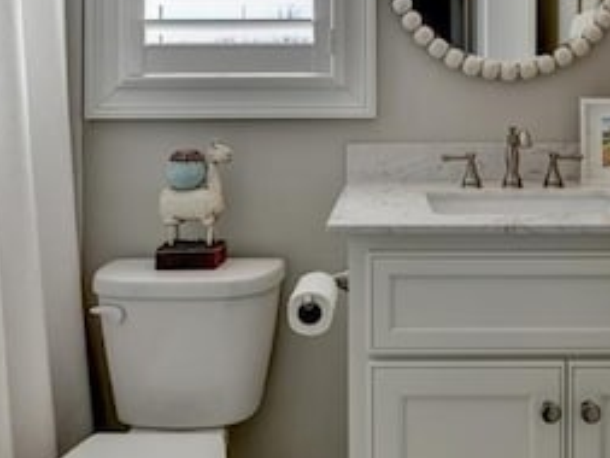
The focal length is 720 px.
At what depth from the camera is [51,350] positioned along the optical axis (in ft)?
6.21

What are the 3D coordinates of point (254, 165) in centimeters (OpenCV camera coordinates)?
(-12, -17, 190)

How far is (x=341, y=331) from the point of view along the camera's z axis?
76.3 inches

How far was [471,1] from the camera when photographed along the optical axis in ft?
5.78

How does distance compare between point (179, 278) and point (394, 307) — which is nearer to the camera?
point (394, 307)

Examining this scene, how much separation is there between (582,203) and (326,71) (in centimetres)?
73

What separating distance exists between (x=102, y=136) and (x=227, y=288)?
0.57 metres

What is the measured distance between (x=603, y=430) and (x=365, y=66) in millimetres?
1028

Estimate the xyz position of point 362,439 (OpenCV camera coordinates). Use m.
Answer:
(0.11, 0.36, 1.33)

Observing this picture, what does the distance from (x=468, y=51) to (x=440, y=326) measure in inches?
32.5

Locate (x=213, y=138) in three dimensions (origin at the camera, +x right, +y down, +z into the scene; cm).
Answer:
(-23, -24, 191)

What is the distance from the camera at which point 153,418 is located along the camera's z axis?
178 cm

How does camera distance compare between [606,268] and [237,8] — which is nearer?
[606,268]

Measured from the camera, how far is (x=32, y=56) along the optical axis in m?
1.80

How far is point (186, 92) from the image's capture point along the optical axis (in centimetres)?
190

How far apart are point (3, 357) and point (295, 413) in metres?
0.74

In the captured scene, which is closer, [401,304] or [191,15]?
[401,304]

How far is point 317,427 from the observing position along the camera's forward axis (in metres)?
1.98

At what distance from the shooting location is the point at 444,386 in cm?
130

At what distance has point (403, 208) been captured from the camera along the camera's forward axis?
1.45m

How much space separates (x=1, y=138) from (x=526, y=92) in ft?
4.08
